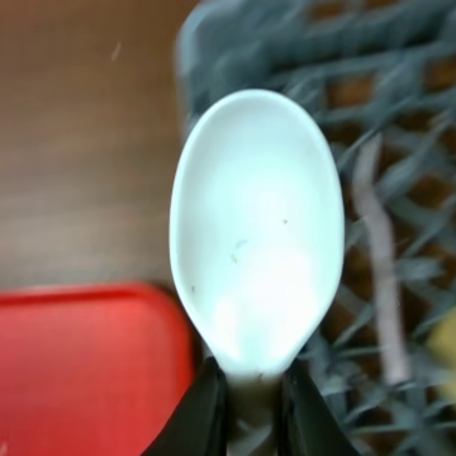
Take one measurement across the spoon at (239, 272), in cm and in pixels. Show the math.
Physical size ≈ 3.8 cm
Edges: (172, 272), (340, 272)
Apparent size = 340 - 172 = 168 px
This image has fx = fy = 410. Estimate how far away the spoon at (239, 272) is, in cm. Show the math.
Distance from the camera = focal length · physical size / apparent size = 410 · 3.8 / 168 = 9.3 cm
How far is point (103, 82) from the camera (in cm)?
35.1
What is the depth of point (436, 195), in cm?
28.6
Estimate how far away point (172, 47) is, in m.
0.342
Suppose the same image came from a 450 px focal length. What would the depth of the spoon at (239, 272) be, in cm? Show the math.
Distance from the camera = focal length · physical size / apparent size = 450 · 3.8 / 168 = 10.2 cm
